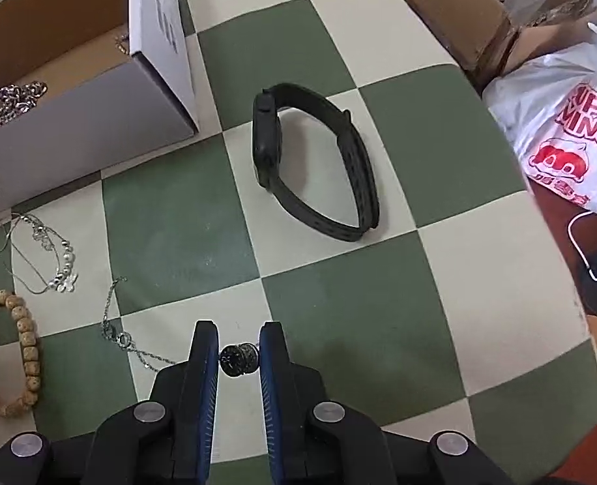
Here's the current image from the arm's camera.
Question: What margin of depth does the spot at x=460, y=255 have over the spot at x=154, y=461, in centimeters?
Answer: 11cm

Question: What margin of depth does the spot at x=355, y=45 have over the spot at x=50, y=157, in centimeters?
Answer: 3cm

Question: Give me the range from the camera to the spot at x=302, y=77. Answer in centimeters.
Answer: 21cm

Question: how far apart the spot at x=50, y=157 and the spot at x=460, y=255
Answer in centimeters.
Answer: 21cm

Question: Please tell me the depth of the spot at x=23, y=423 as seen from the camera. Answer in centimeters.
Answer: 18cm

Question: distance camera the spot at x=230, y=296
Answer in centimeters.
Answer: 18cm

